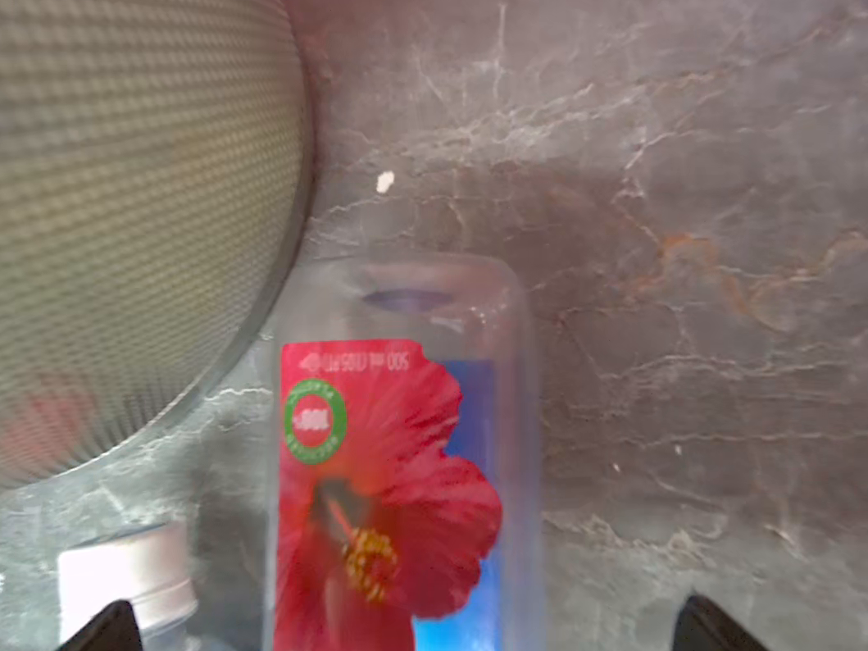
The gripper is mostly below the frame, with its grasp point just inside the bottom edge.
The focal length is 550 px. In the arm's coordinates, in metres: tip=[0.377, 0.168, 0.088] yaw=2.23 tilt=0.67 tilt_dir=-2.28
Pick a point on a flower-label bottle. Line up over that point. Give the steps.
Flower-label bottle: at (388, 507)
Going straight down, the gripper lands at: (410, 622)
Gap right in the picture ≈ -0.004 m
Gap up in the picture ≈ 0.019 m
Picture right, in the arm's axes = (cos(yaw), sin(yaw)) = (cos(2.23), sin(2.23)) = (-0.612, 0.790)
Picture up, in the arm's axes = (-sin(yaw), cos(yaw)) = (-0.790, -0.612)
Move = gap right × picture right + gap up × picture up = -0.004 × (-0.612, 0.790) + 0.019 × (-0.790, -0.612) = (-0.013, -0.015) m
Target = tip + move = (0.377, 0.168) + (-0.013, -0.015) = (0.364, 0.153) m
Distance to move = √((-0.013)² + (-0.015)²) = 0.01985 m
Lined up before the move (within 0.02 m)? 0.01985 < 0.02, so yes
